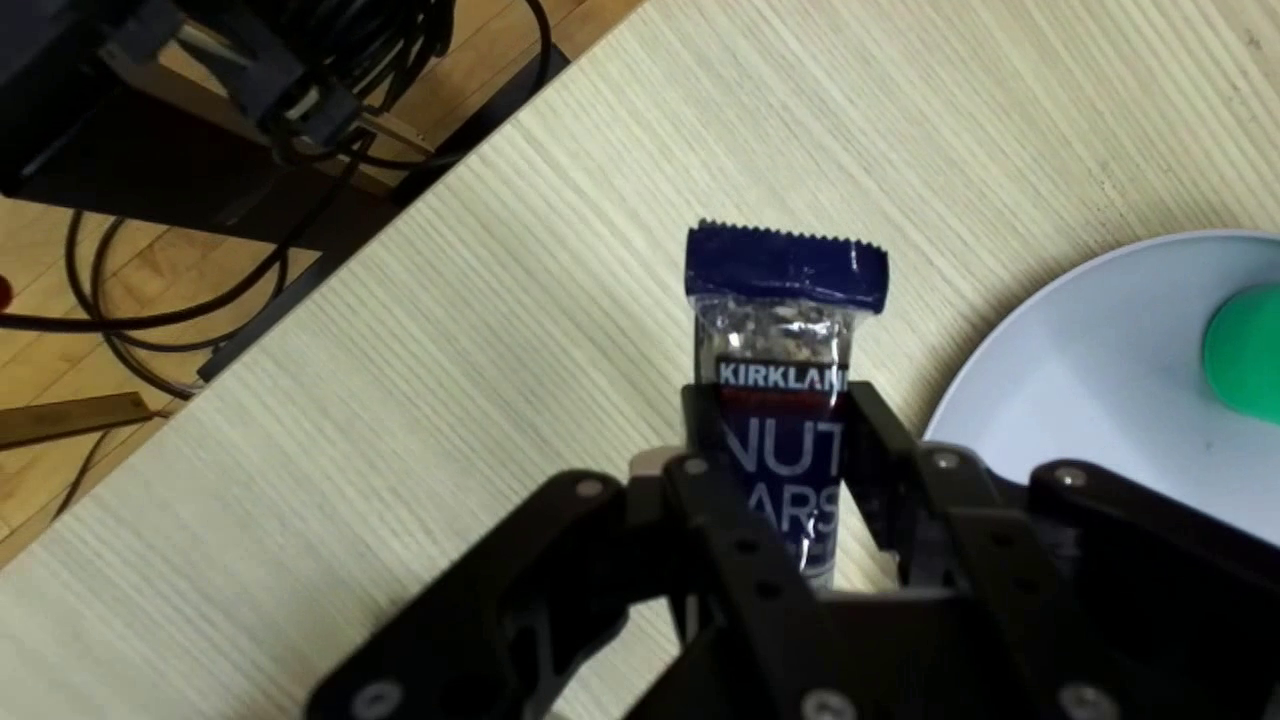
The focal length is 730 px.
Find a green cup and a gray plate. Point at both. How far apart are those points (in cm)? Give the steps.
Green cup: at (1251, 353), depth ≈ 29.3 cm
Gray plate: at (1091, 391), depth ≈ 31.5 cm
Offset in the image plane ≈ 5.3 cm
Depth offset = 31.5 - 29.3 = 2.2 cm
Distance = sqrt(offset in the image plane^2 + depth offset^2) = sqrt(5.3^2 + 2.2^2) = 5.7 cm
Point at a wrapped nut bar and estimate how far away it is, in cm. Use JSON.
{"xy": [782, 430], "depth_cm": 15.2}
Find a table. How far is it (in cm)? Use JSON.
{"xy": [521, 320], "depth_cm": 29.9}
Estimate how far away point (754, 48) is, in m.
0.300
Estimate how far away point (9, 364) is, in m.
1.048
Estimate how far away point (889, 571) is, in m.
0.315
